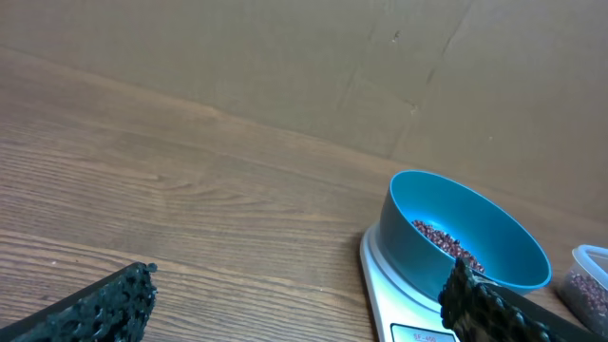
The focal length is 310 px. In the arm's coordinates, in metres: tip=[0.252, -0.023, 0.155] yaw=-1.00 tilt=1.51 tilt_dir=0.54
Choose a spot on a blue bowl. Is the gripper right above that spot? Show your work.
Blue bowl: pixel (427, 199)
Spot straight below the gripper: below the picture
Gap right in the picture ≈ 0.201 m
Gap up in the picture ≈ 0.259 m
Picture right, in the arm's axes = (cos(yaw), sin(yaw)) = (cos(-1.00), sin(-1.00)) = (0.540, -0.841)
Picture up, in the arm's axes = (-sin(yaw), cos(yaw)) = (0.841, 0.540)
Move = gap right · picture right + gap up · picture up = 0.201 · (0.540, -0.841) + 0.259 · (0.841, 0.540) = (0.326, -0.029) m
New position = tip + move = (0.252, -0.023) + (0.326, -0.029) = (0.578, -0.052) m
Length of the move = √(0.326² + (-0.029)²) = 0.327 m
Lined up (within 0.02 m)? 0.327 ≥ 0.02, so no
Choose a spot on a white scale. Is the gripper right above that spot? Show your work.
White scale: pixel (406, 312)
Spot straight below the gripper: below the picture
Gap right in the picture ≈ 0.156 m
Gap up in the picture ≈ 0.122 m
Picture right, in the arm's axes = (cos(yaw), sin(yaw)) = (cos(-1.00), sin(-1.00)) = (0.540, -0.841)
Picture up, in the arm's axes = (-sin(yaw), cos(yaw)) = (0.841, 0.540)
Move = gap right · picture right + gap up · picture up = 0.156 · (0.540, -0.841) + 0.122 · (0.841, 0.540) = (0.187, -0.065) m
New position = tip + move = (0.252, -0.023) + (0.187, -0.065) = (0.439, -0.088) m
Length of the move = √(0.187² + (-0.065)²) = 0.198 m
Lined up (within 0.02 m)? 0.198 ≥ 0.02, so no
